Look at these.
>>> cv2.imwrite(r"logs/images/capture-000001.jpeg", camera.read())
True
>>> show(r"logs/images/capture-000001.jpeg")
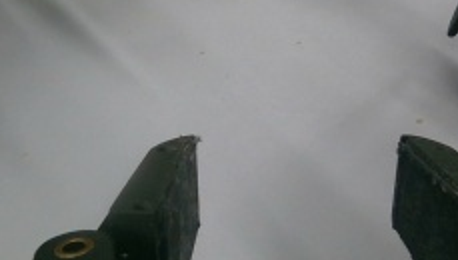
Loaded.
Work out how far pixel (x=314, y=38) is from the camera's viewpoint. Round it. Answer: around 22 centimeters
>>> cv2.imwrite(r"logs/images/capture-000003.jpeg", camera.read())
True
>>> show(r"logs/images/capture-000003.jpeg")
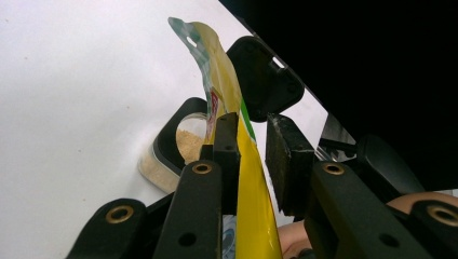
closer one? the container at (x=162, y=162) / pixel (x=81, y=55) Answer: the container at (x=162, y=162)
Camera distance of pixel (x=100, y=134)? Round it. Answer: around 25 centimeters
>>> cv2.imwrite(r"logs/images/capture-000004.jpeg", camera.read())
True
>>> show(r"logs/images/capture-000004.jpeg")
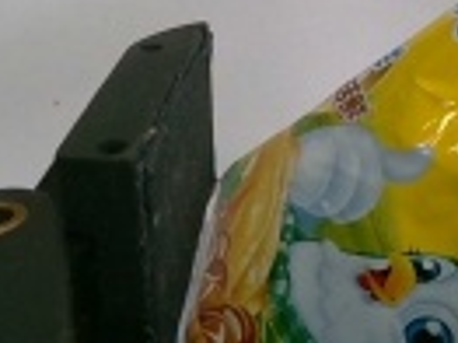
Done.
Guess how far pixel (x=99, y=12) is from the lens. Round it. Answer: around 27 centimeters
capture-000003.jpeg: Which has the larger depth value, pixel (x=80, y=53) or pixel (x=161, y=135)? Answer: pixel (x=80, y=53)
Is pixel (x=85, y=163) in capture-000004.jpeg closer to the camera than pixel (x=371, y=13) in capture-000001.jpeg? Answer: yes
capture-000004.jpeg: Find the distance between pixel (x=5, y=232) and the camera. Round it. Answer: around 7 centimeters
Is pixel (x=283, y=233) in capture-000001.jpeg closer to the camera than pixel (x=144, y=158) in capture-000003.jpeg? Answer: yes
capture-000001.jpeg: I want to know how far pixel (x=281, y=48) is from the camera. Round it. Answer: around 22 centimeters
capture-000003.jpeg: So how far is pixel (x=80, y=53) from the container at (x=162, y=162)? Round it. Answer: around 17 centimeters
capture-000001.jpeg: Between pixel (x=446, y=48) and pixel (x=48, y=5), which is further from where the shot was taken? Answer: pixel (x=48, y=5)
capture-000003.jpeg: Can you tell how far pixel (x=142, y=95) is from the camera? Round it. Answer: around 29 centimeters
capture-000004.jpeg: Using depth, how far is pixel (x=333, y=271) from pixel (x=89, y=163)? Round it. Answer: around 10 centimeters
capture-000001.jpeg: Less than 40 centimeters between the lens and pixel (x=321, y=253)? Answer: yes
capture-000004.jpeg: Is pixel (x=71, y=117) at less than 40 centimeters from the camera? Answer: yes
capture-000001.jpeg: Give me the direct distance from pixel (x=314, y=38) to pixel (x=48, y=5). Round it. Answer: around 16 centimeters
